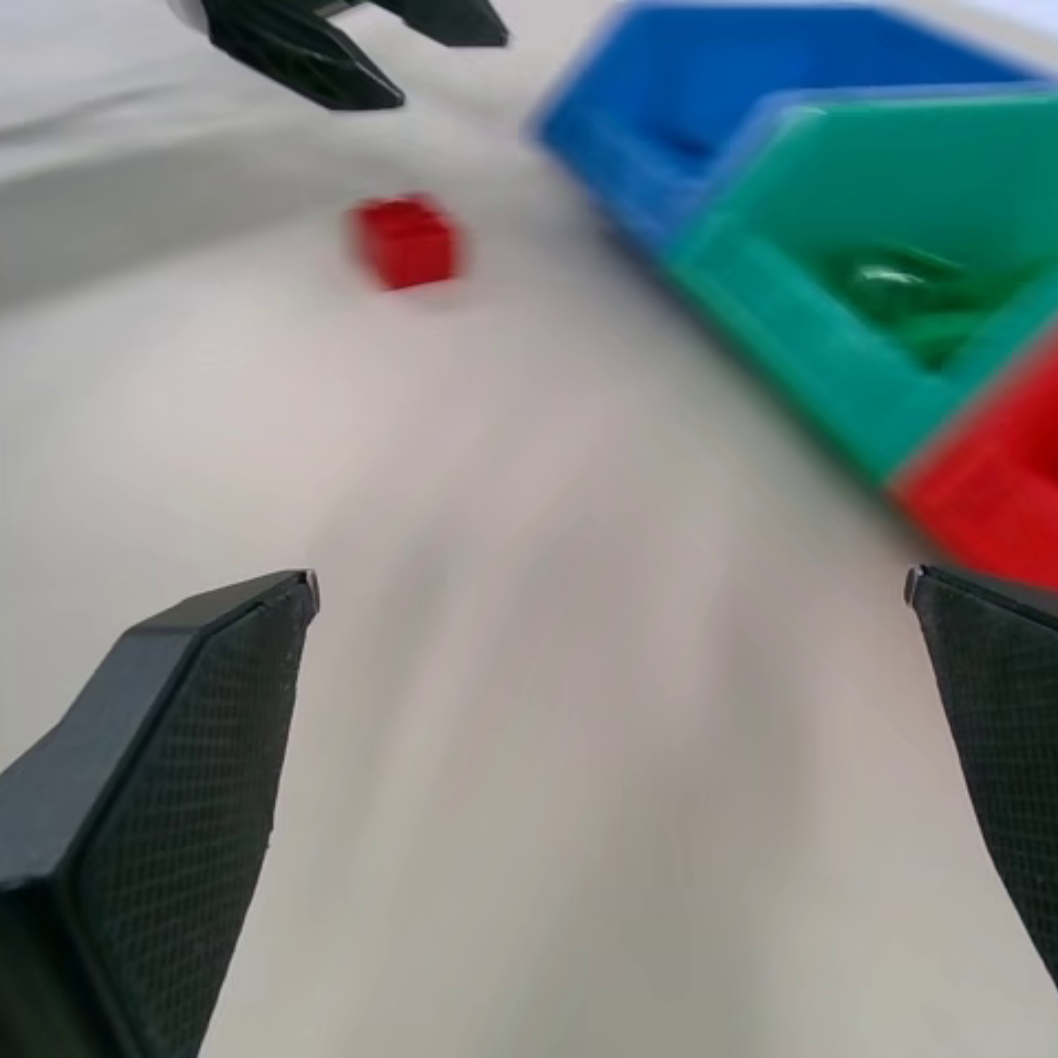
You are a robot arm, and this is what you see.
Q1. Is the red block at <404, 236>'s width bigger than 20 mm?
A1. Yes.

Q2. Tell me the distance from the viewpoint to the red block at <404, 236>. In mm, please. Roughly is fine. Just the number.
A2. 305

